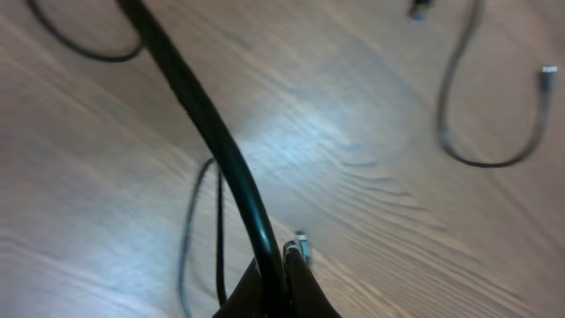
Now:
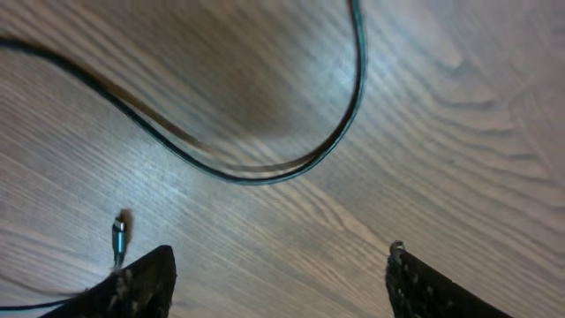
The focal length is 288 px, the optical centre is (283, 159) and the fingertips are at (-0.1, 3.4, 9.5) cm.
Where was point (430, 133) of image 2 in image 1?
[342, 182]
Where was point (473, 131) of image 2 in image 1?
[367, 179]
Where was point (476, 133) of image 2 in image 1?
[369, 181]
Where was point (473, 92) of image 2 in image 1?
[361, 158]
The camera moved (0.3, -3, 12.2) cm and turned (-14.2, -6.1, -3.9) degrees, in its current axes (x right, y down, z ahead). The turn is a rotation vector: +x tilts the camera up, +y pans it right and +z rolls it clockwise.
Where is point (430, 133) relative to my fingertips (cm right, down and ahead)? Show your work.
Match in image 1: (342, 182)
Lens distortion: small
Corrected for the turn = (342, 182) rotated by (14.2, 6.1, 3.9) degrees = (376, 115)
Disparity in x = 376 − 430 = -54 px
Pixels from centre = 376 − 283 = 93 px
Depth = (focal length × move right − pixels from centre × move ahead) ÷ disparity = (288 × 0.3 − 93 × 12.2) ÷ (-54) = (86.4 − 1134.6) ÷ (-54) = -1048.2 ÷ (-54) = 19.4 cm
Right of the camera = (x − centre x) × depth ÷ focal length = (430 − 283) × 19.4 ÷ 288 = 9.9 cm
Down from the camera = (y − centre y) × depth ÷ focal length = (133 − 159) × 19.4 ÷ 288 = -1.8 cm
From the fingertips = (right, down, depth) − fingertips = (9.9, -1.8, 19.4) − (-0.1, 3.4, 9.5) = (10.0, -5.2, 9.9) cm
If I closed now, would that point be between the fingertips? no
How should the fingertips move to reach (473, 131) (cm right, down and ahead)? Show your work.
Match in image 1: (367, 179)
Lens distortion: small
Corrected for the turn = (367, 179) rotated by (14.2, 6.1, 3.9) degrees = (404, 114)
Disparity in x = 404 − 473 = -69 px
Pixels from centre = 404 − 283 = 121 px
Depth = (focal length × move right − pixels from centre × move ahead) ÷ disparity = (288 × 0.3 − 121 × 12.2) ÷ (-69) = (86.4 − 1476.2) ÷ (-69) = -1389.8 ÷ (-69) = 20.1 cm
Right of the camera = (x − centre x) × depth ÷ focal length = (473 − 283) × 20.1 ÷ 288 = 13.3 cm
Down from the camera = (y − centre y) × depth ÷ focal length = (131 − 159) × 20.1 ÷ 288 = -2.0 cm
From the fingertips = (right, down, depth) − fingertips = (13.3, -2.0, 20.1) − (-0.1, 3.4, 9.5) = (13.4, -5.4, 10.6) cm
If I closed now, would that point be between the fingertips? no
